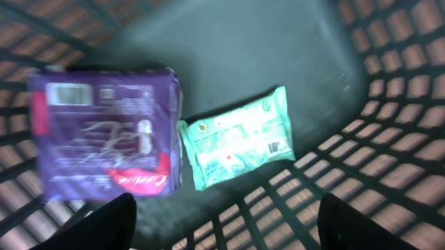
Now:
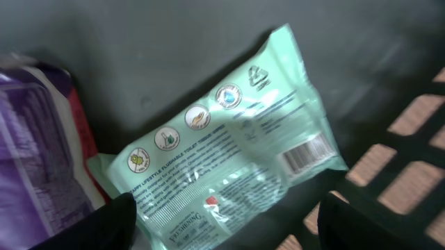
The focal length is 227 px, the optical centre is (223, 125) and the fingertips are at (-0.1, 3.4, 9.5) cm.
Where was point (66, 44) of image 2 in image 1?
[181, 65]
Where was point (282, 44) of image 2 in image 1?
[280, 95]
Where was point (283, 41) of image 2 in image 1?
[281, 93]
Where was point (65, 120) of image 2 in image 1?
[180, 101]
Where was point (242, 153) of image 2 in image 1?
[250, 138]
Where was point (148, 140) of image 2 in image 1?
[209, 120]
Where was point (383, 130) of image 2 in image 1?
[316, 147]
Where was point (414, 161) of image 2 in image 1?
[322, 159]
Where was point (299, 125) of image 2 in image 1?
[278, 132]
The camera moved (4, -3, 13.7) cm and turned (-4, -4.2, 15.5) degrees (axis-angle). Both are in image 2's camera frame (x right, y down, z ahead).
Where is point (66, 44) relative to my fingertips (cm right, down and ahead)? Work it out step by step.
Same point in image 1: (181, 65)
Lens distortion: small
With the camera's turn undone = (181, 65) rotated by (4, 4.2, -15.5) degrees = (181, 60)
Disparity in x = 181 - 66 = 115 px
Pixels from centre = 181 - 223 = -42 px
Depth = (focal length × move right - pixels from centre × move ahead) / disparity = (227 × 4 - (-42) × 13.7) / 115 = (908 - (-575.4)) / 115 = 1483.4 / 115 = 12.9 cm
Right of the camera ≈ -9.1 cm
Down from the camera ≈ -4.7 cm
Offset = (right, down, depth) - fingertips = (-9.1, -4.7, 12.9) - (-0.1, 3.4, 9.5) = (-9.0, -8.1, 3.4) cm
Would the fingertips close on that exact spot? no
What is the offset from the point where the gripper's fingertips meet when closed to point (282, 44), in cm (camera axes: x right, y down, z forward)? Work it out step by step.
Same point in image 1: (280, 95)
Lens distortion: small
With the camera's turn undone = (280, 95) rotated by (4, 4.2, -15.5) degrees = (286, 61)
Disparity in y = 61 - 44 = 17 px
Pixels from centre = 61 - 125 = -64 px
Depth = (focal length × move down - pixels from centre × move ahead) / disparity = (227 × (-3) - (-64) × 13.7) / 17 = (-681 - (-876.8)) / 17 = 195.8 / 17 = 11.5 cm
Right of the camera = (x - centre x) × depth / focal length = (282 - 223) × 11.5 / 227 = 3.0 cm
Down from the camera = (y - centre y) × depth / focal length = (44 - 125) × 11.5 / 227 = -4.1 cm
Offset = (right, down, depth) - fingertips = (3.0, -4.1, 11.5) - (-0.1, 3.4, 9.5) = (3.1, -7.5, 2.0) cm
Would the fingertips close on that exact spot? no
